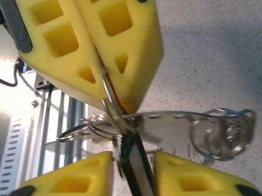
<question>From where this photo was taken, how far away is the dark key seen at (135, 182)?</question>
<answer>8.1 cm</answer>
